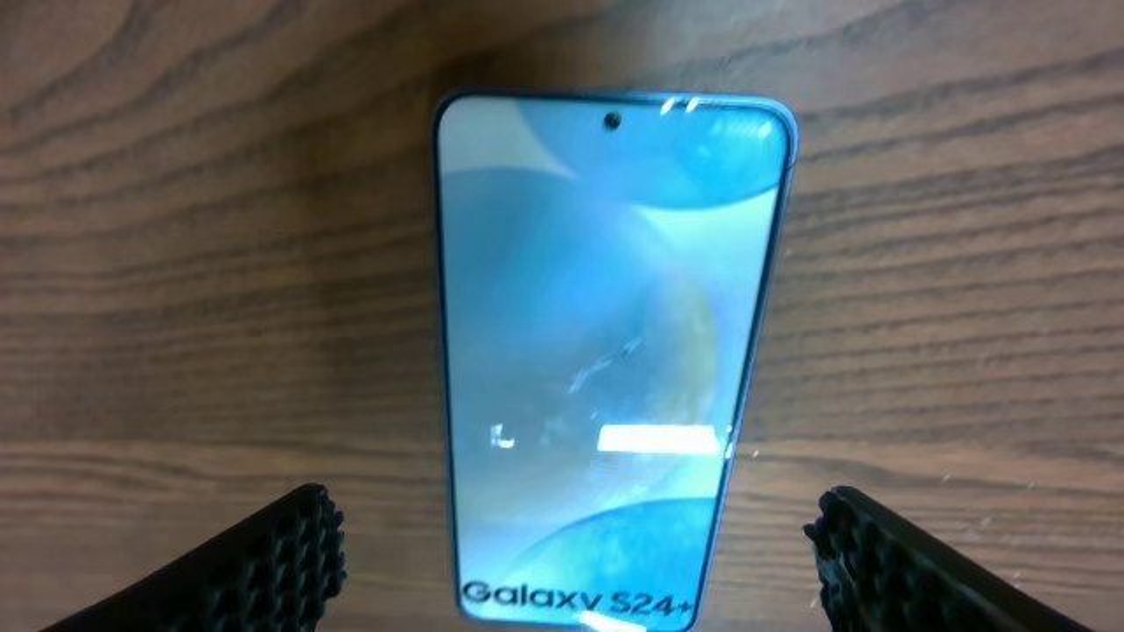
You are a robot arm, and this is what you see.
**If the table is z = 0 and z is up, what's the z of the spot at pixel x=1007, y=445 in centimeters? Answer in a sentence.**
Its height is 0.0 centimeters.

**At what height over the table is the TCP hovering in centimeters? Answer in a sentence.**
I'd estimate 6.0 centimeters.

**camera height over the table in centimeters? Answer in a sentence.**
It's 13.3 centimeters up.

